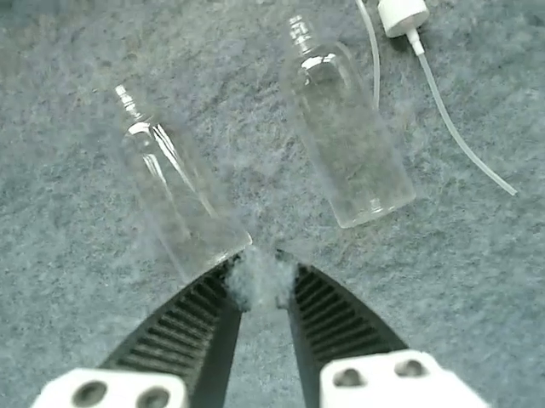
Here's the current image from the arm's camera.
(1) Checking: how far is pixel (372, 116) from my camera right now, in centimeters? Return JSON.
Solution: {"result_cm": 21.9}
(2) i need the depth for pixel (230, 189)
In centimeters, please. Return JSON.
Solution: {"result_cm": 23.0}
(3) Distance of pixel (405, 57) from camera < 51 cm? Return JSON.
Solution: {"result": true}
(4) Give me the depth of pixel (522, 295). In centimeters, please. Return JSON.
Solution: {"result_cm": 21.0}
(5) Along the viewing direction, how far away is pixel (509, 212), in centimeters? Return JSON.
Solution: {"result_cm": 21.0}
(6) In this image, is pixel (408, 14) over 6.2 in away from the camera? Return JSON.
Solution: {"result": true}
